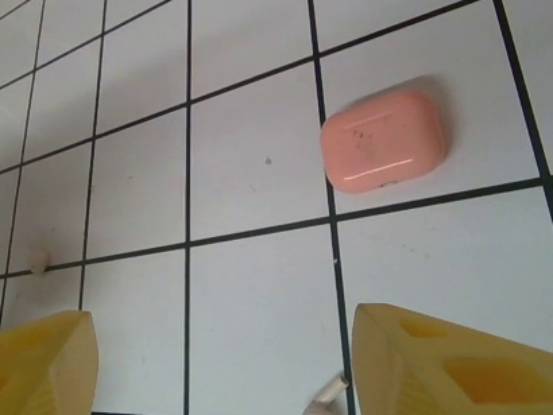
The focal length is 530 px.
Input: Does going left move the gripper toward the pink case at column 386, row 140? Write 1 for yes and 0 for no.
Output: 0
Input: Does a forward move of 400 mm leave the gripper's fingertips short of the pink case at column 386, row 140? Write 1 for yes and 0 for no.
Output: 0
